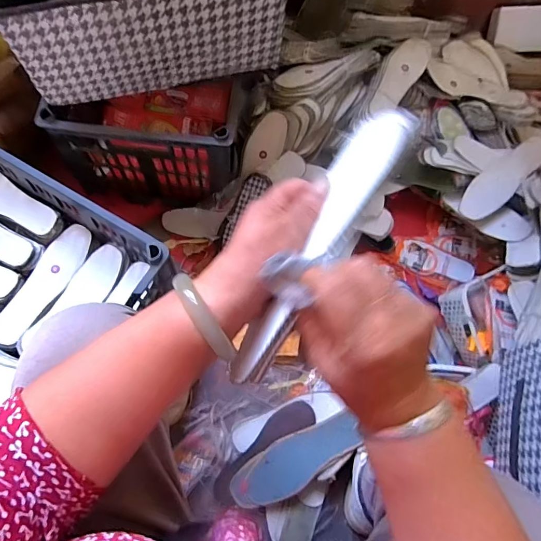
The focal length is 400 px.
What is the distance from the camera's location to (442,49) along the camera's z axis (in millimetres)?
929

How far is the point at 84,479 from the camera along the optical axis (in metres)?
0.269

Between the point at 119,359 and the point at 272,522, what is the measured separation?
1.985 feet

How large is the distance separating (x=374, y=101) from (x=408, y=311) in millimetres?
676

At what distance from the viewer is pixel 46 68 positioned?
0.577 m

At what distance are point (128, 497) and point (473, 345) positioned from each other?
2.236ft

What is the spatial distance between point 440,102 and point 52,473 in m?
0.972

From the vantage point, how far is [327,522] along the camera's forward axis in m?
0.737

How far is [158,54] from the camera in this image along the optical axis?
1.999 feet

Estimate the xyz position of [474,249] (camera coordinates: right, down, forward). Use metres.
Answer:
(0.453, -0.047, 0.960)

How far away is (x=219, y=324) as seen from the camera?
0.280m

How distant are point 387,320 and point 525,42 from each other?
1.287m

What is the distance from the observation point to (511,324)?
79.1 cm

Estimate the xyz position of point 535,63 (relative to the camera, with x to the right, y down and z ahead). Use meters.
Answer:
(0.692, -0.550, 1.143)

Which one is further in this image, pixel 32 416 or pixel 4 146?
pixel 4 146

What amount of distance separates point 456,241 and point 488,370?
32.5 centimetres

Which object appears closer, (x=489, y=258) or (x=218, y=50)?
(x=218, y=50)

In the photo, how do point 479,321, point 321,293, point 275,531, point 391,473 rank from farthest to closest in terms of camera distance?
point 479,321 → point 275,531 → point 391,473 → point 321,293

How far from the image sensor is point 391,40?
86.4 cm

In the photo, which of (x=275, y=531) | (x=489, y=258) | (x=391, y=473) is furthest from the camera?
(x=489, y=258)

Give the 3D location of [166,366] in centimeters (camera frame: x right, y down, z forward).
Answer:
(-7.5, 6.8, 27.7)

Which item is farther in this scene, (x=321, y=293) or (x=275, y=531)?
(x=275, y=531)

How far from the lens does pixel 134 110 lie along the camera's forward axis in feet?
2.974
